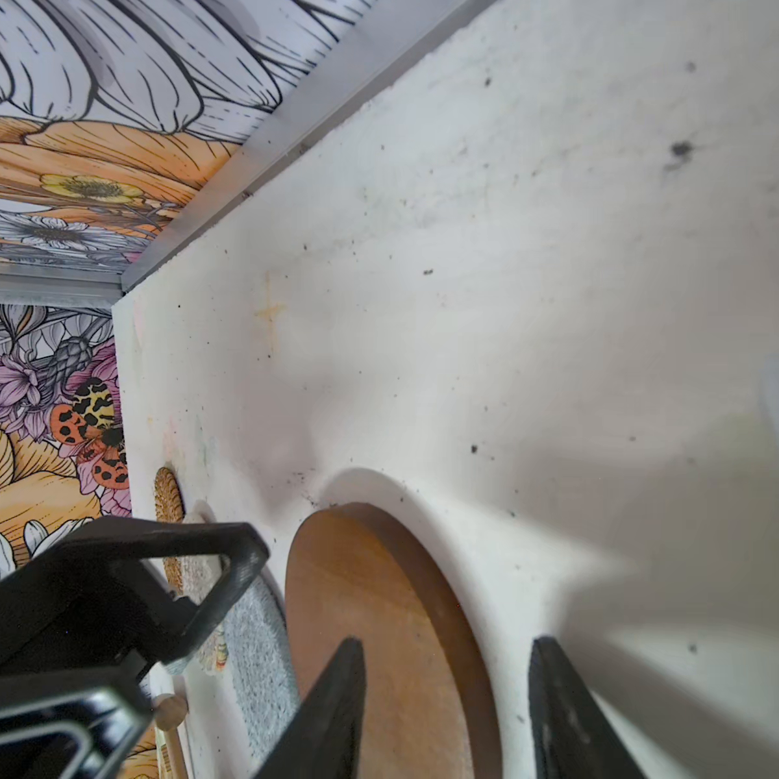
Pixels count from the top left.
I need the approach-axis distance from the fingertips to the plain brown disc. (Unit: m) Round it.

0.04 meters

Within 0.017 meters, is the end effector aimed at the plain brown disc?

no

